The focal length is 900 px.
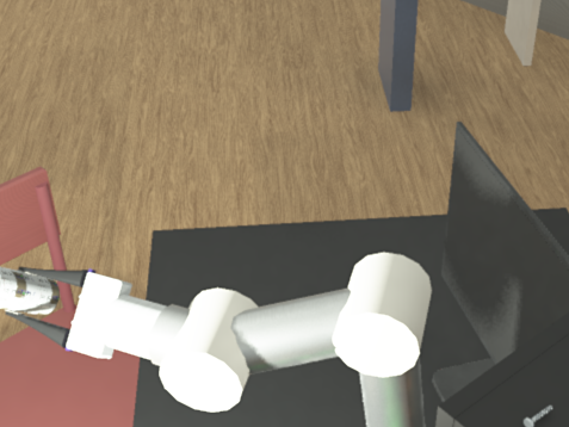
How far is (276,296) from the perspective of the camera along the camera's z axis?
1730 mm

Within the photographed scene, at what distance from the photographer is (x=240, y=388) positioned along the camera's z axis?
1042mm

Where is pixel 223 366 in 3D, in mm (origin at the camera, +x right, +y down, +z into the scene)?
(-69, 174, 1027)

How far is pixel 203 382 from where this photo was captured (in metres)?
1.052

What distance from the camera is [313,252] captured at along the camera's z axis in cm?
183.2

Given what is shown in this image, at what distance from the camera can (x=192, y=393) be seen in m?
1.069

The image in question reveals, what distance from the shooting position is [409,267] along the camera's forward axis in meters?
1.070

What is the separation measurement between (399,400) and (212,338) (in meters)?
0.246

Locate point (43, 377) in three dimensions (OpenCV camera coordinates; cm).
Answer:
(-52.3, 35.6, 198.1)

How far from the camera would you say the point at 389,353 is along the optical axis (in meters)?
1.031

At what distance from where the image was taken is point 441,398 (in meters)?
1.504
